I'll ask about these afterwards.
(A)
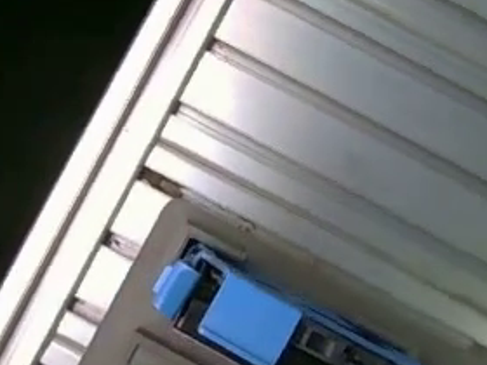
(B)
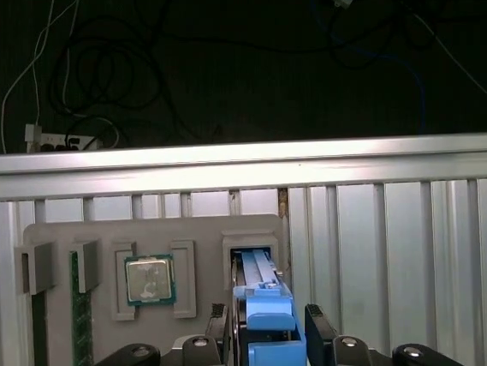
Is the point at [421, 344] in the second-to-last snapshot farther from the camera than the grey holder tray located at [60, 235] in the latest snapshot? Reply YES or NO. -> YES
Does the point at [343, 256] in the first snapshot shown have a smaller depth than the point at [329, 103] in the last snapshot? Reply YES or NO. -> YES
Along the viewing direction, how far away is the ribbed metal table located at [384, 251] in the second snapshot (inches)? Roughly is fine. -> 11 inches
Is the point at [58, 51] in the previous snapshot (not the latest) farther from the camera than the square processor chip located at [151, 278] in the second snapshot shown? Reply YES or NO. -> YES
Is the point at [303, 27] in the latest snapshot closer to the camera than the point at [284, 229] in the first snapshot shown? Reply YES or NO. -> NO
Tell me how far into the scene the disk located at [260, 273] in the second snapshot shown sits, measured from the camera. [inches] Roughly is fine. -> 7 inches
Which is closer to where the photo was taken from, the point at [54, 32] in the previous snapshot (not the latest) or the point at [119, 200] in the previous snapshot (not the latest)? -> the point at [119, 200] in the previous snapshot (not the latest)
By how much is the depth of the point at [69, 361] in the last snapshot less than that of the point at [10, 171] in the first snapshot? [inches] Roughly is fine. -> 36 inches
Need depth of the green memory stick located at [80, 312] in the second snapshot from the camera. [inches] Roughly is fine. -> 10 inches
